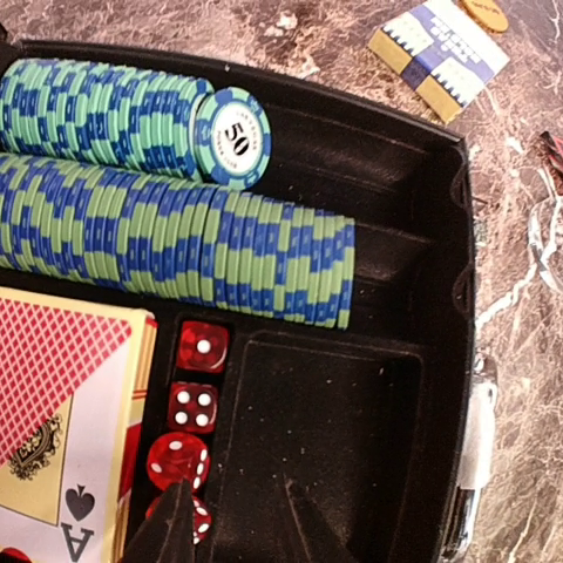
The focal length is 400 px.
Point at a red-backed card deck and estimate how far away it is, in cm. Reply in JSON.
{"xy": [48, 401], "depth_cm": 10.9}
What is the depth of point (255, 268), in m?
0.118
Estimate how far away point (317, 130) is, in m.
0.158
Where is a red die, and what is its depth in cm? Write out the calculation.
Position in the image: (204, 343)
Edge pixels: (179, 343), (227, 350)
Apparent span = √((227 - 179)² + (350 - 343)²) = 49 px
Physical span ≈ 1.6 cm
Distance from the camera = focal length · physical span / apparent span = 400 · 1.6 / 49 = 13.1 cm
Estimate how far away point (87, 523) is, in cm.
10.0
